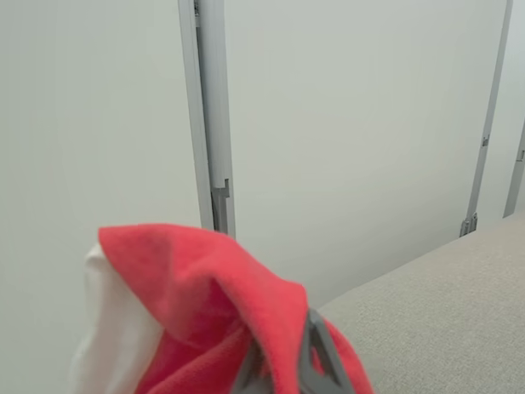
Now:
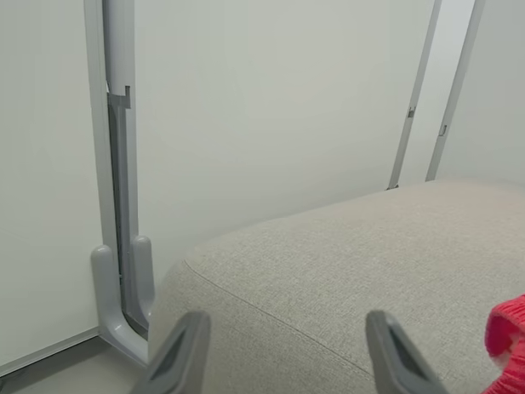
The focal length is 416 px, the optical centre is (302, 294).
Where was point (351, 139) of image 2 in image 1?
[426, 180]
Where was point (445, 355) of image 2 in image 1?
out of view
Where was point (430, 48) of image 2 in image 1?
[500, 77]
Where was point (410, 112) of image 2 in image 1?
[484, 141]
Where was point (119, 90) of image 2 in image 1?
[220, 183]
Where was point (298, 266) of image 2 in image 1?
[398, 346]
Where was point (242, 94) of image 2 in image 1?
[323, 163]
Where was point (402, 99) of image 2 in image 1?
[474, 132]
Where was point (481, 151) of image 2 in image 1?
out of view
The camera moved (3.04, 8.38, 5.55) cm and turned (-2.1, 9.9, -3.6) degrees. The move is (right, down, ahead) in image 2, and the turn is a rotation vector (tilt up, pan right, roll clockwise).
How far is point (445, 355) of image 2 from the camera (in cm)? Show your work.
Match in image 1: out of view, so can't triangulate
Estimated depth ≈ 37.1 cm
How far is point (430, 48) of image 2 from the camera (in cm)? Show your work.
Match in image 1: (500, 77)
Lens distortion: small
Without the rotation = (500, 77) rotated by (2.1, -9.9, 3.6) degrees = (433, 83)
Parallax in y = 83 - 48 = 35 px
Pixels from centre = 83 - 294 = -211 px
Depth = (focal length × move down - pixels from centre × move ahead) / parallax = (416 × 8.38 - (-211) × 5.55) / 35 = (3486.08 - (-1171.05)) / 35 = 4657.13 / 35 = 133.1 cm
